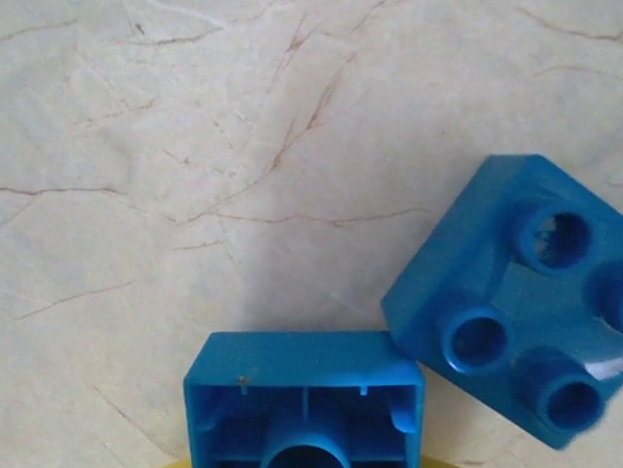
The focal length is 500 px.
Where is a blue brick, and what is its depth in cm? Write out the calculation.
Position in the image: (537, 299)
Opposite edges: (472, 395), (611, 208)
Apparent size = √((611 − 472)² + (395 − 208)²) = 233 px
Physical size ≈ 3.2 cm
Depth = focal length × physical size / apparent size = 500 × 3.2 / 233 = 6.9 cm
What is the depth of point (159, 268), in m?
0.09
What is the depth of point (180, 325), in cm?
9.2
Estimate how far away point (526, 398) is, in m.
0.07
